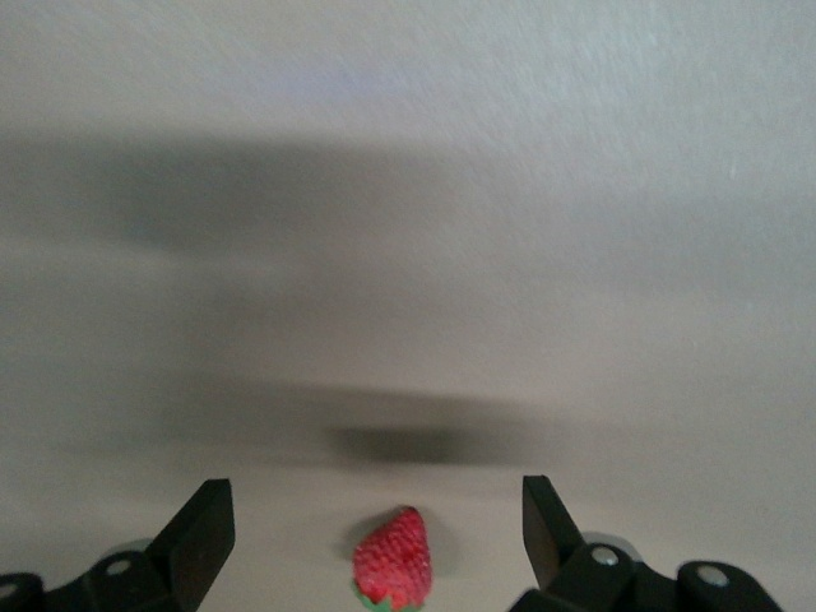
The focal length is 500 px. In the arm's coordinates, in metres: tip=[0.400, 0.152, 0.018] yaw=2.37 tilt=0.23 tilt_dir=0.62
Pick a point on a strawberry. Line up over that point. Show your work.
Strawberry: at (392, 560)
Going straight down, the gripper lands at: (385, 437)
Gap right in the picture ≈ 0.003 m
Gap up in the picture ≈ -0.045 m
Picture right, in the arm's axes = (cos(yaw), sin(yaw)) = (cos(2.37), sin(2.37)) = (-0.717, 0.697)
Picture up, in the arm's axes = (-sin(yaw), cos(yaw)) = (-0.697, -0.717)
Move = gap right · picture right + gap up · picture up = 0.003 · (-0.717, 0.697) + (-0.045) · (-0.697, -0.717) = (0.029, 0.034) m
Goal = tip + move = (0.400, 0.152) + (0.029, 0.034) = (0.429, 0.186) m
Length of the move = √(0.029² + 0.034²) = 0.045 m
Already lined up (within 0.02 m)? 0.045 ≥ 0.02, so no
